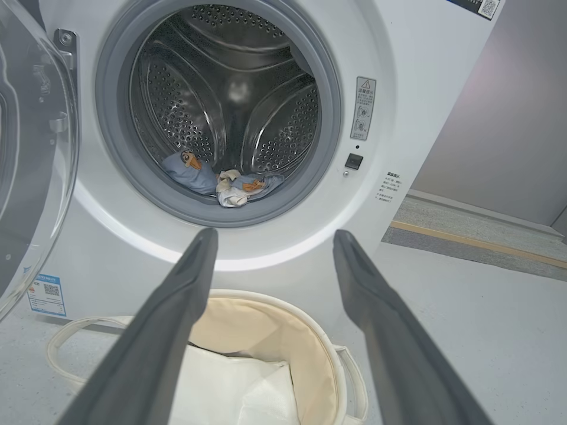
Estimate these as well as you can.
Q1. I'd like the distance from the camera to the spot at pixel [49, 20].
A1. About 0.313 m from the camera.

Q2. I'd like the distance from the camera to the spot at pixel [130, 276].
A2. About 0.498 m from the camera.

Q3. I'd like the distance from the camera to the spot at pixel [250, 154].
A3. About 0.743 m from the camera.

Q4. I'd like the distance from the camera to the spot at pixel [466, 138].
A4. About 1.250 m from the camera.

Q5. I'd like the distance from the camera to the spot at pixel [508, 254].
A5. About 1.243 m from the camera.

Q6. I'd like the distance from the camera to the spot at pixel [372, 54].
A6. About 0.353 m from the camera.

